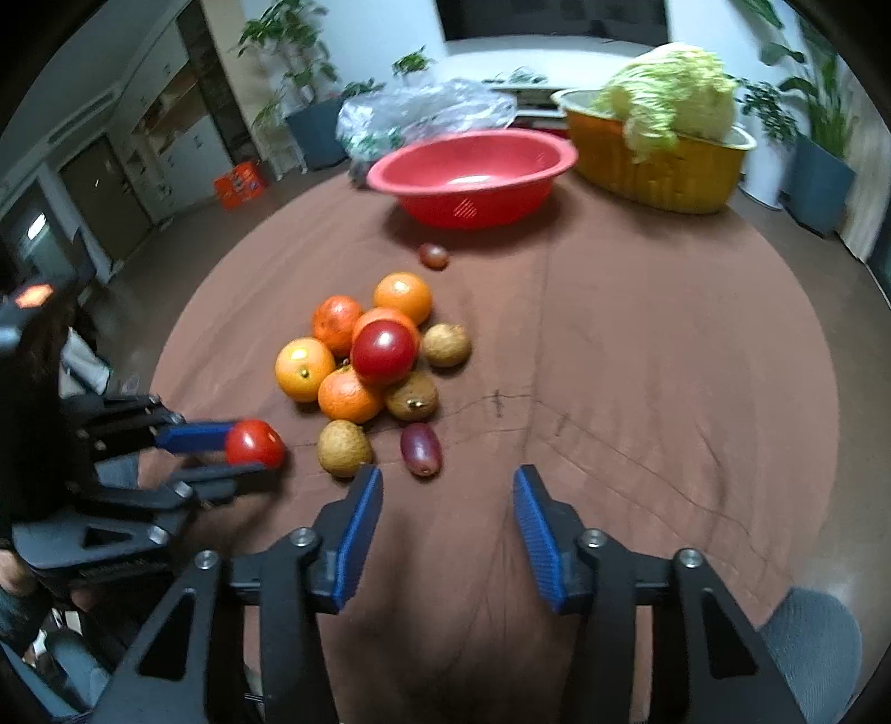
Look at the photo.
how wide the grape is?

0.8 inches

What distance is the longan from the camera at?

6.0 inches

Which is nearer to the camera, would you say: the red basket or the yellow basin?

the yellow basin

